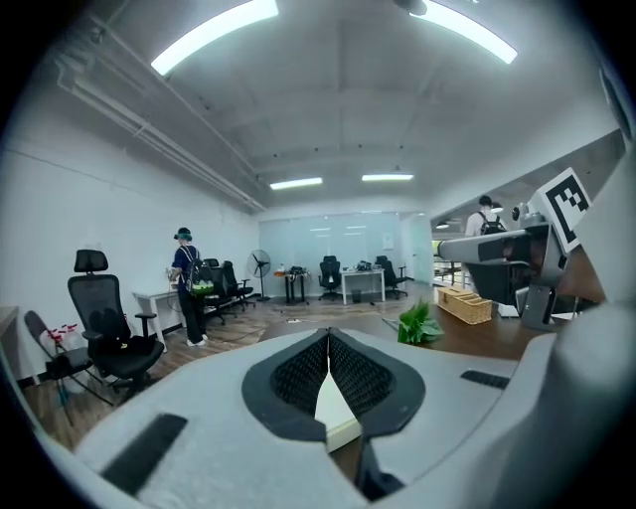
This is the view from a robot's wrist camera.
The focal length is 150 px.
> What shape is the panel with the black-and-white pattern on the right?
It is roughly square.
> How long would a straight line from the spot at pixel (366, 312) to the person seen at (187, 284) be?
2.90 m or so.
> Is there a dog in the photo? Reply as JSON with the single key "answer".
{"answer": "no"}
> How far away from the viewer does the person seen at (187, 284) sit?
Depth: 1.46 m.
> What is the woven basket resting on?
The woven basket is on the brown table.
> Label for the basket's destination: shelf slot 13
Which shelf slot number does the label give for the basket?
Slot 13
